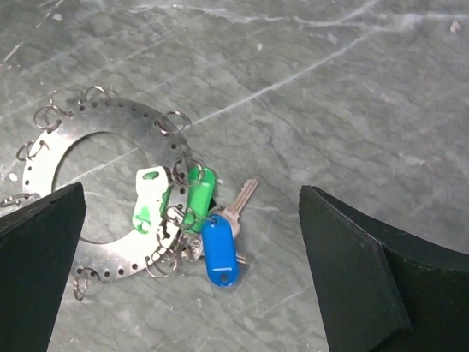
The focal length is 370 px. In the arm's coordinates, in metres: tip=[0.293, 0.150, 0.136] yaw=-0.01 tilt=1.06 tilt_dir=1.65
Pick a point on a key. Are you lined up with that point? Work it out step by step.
Key: pixel (230, 212)
Going straight down, the gripper lands at: (228, 203)
Error right in the image ≈ 0.002 m
Error up in the image ≈ -0.006 m
Image right, in the arm's axes = (cos(yaw), sin(yaw)) = (cos(-0.01), sin(-0.01)) = (1.000, -0.010)
Image up, in the arm's axes = (-sin(yaw), cos(yaw)) = (0.010, 1.000)
Move = error right * image right + error up * image up = 0.002 * (1.000, -0.010) + (-0.006) * (0.010, 1.000) = (0.002, -0.006) m
New position = tip + move = (0.293, 0.150) + (0.002, -0.006) = (0.295, 0.144) m
Distance to move = sqrt(0.002^2 + (-0.006)^2) = 0.006 m
Lined up (within 0.02 m)? 0.006 < 0.02, so yes
